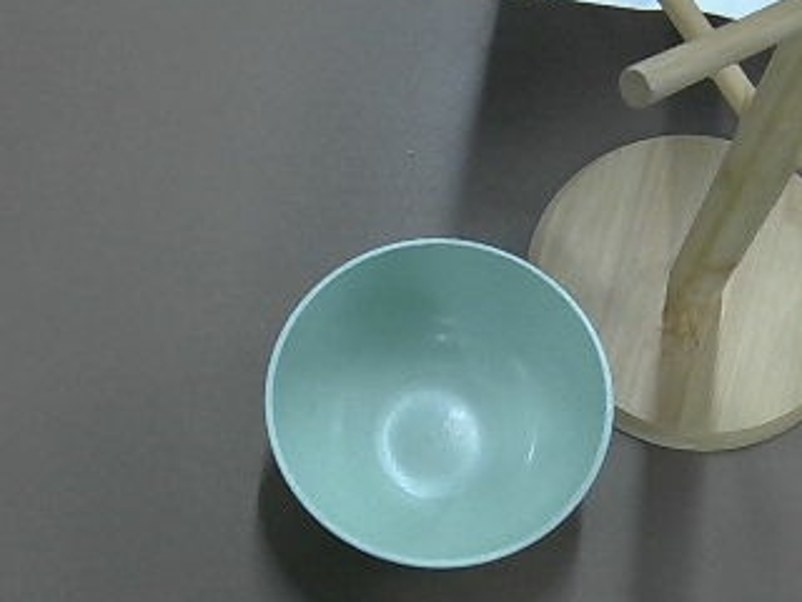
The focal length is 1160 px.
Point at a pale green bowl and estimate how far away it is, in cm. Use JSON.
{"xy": [437, 374], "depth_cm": 49.7}
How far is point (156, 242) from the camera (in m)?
0.526
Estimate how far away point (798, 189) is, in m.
0.534
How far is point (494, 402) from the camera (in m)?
0.494
